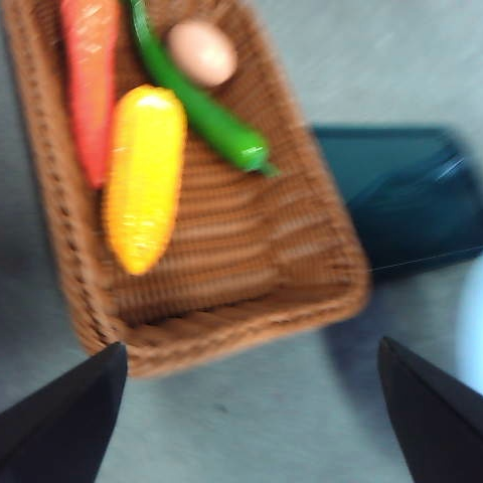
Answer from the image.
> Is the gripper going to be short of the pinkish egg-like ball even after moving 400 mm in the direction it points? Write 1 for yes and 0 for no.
0
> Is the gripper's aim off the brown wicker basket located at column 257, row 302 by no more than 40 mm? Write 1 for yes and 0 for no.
0
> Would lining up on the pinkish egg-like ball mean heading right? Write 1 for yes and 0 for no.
0
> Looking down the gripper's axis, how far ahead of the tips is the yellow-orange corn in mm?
183 mm
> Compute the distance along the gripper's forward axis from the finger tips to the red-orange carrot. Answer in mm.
229 mm
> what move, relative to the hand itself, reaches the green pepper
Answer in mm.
43 mm left, 45 mm up and 274 mm forward
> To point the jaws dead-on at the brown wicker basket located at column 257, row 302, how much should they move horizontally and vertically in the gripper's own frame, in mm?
1 mm right and 87 mm down
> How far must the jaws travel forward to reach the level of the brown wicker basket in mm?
192 mm
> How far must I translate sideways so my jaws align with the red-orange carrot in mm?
112 mm left
